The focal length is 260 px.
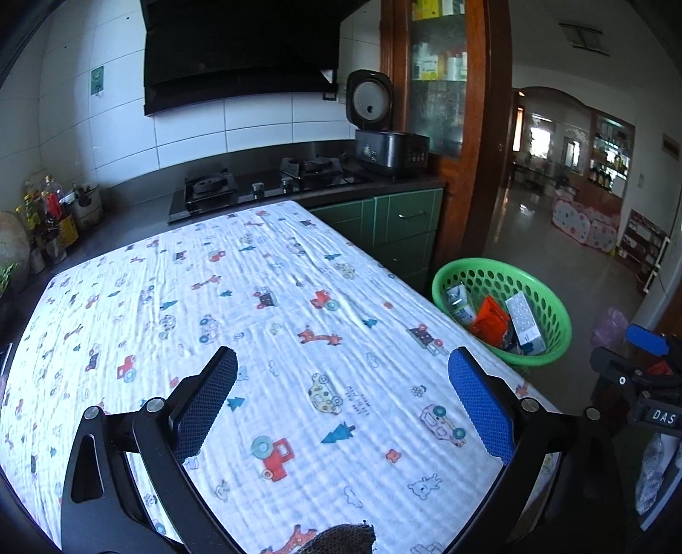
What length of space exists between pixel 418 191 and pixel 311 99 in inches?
27.62

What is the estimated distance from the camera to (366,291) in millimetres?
373

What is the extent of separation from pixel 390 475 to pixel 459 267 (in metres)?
0.400

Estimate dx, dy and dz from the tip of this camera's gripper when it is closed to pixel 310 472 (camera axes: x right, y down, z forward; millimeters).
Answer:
(-26, 126, 39)

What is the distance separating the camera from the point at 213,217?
617 mm

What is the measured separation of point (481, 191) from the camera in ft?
3.443

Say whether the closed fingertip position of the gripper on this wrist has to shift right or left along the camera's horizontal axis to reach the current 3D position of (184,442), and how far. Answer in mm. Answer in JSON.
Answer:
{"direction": "left", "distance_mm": 48}

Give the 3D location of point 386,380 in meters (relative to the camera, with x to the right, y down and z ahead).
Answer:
(0.044, 0.107, 0.250)

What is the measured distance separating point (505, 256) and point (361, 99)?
1.853m

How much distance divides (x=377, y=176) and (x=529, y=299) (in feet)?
2.618

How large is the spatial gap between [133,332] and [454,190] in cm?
123.3

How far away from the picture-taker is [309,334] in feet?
0.991

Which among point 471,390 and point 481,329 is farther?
point 481,329

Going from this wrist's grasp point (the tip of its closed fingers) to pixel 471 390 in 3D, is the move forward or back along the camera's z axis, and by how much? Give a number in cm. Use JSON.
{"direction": "back", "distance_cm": 4.6}

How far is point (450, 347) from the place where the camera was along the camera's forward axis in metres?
0.283

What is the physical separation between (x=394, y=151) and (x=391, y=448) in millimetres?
995

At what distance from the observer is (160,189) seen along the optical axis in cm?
91.2

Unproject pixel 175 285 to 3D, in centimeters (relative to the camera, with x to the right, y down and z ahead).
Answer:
(-27.9, 1.7, 37.5)

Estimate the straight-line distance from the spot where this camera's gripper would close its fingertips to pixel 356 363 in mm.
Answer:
151

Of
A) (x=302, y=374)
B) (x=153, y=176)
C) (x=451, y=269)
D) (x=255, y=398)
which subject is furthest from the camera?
(x=153, y=176)

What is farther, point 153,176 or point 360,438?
point 153,176

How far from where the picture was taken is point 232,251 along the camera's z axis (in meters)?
0.467

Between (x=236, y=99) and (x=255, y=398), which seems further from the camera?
(x=236, y=99)

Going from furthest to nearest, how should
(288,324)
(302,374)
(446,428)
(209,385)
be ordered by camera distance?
1. (288,324)
2. (302,374)
3. (446,428)
4. (209,385)

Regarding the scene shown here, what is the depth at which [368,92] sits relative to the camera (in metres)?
1.006

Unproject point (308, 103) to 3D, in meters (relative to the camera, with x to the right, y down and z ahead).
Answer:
(-0.170, -0.840, 1.086)

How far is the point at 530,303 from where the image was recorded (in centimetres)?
43.5
